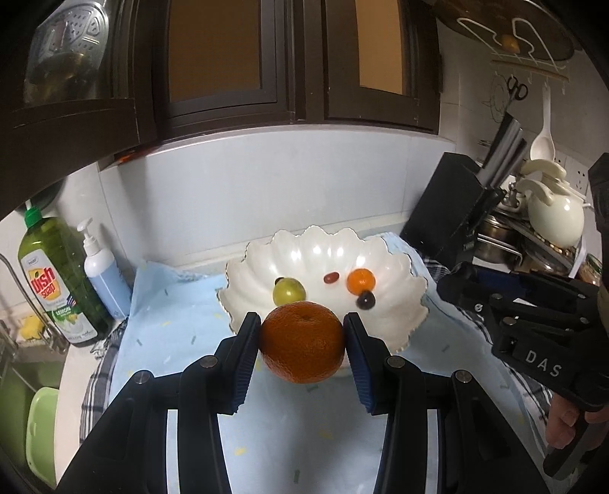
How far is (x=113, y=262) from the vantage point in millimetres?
283

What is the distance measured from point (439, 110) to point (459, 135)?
93 mm

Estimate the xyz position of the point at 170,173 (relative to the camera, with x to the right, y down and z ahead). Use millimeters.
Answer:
(-200, -129, 299)

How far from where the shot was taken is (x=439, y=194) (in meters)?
0.372

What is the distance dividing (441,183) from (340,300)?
283 mm

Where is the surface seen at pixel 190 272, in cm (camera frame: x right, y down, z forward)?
(-19.7, 2.5, 38.1)

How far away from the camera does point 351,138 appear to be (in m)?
0.374

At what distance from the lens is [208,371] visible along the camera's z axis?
0.219ft

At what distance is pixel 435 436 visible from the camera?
0.170 metres

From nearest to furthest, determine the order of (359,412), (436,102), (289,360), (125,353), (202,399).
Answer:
(202,399), (289,360), (359,412), (125,353), (436,102)

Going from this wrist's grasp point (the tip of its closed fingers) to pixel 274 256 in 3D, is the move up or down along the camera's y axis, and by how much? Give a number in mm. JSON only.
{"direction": "up", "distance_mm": 39}

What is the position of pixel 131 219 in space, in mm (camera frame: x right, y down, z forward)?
(-279, -64, 307)

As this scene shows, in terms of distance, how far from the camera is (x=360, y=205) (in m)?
0.464

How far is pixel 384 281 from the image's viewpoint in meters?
0.359

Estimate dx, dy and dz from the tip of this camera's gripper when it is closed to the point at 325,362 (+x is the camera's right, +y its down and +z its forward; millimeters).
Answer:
(11, 12, -33)

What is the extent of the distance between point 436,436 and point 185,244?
0.461 metres

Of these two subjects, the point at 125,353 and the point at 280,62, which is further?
the point at 280,62

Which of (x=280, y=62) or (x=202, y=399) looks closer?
(x=202, y=399)

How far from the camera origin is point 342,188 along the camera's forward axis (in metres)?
0.427

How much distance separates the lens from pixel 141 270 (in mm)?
337

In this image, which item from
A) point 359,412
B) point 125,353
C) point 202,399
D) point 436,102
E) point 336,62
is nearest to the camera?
point 202,399

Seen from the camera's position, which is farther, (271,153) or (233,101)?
(233,101)

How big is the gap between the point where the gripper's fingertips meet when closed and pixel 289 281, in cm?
19.6

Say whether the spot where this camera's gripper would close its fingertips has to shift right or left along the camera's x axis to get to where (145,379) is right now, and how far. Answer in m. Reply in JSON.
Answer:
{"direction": "left", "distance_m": 0.053}

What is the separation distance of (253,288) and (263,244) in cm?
7.8

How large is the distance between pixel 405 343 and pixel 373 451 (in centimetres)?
12.3

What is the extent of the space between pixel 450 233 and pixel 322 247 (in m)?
0.245
